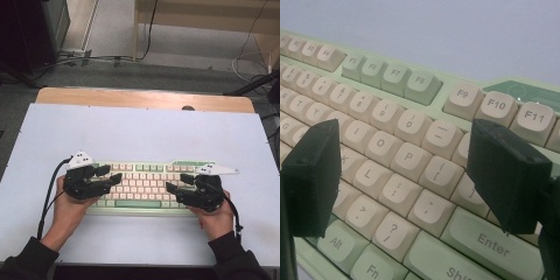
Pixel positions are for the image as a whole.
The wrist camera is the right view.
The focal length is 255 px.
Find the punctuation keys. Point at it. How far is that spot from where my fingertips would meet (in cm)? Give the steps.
Where the fingertips would meet: pixel (407, 154), depth ≈ 11.2 cm
Punctuation keys: pixel (397, 192), depth ≈ 12.9 cm
Ahead = object depth - fingertip depth = 12.9 - 11.2 = 1.7 cm
Right of the fingertips ≈ -0.4 cm
Down from the fingertips ≈ 2.0 cm
Total distance = √(ahead² + right² + down²) = √(1.7² + (-0.4)² + 2.0²) = 2.7 cm
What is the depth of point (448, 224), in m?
0.115
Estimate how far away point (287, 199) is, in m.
0.073
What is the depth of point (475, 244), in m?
0.108
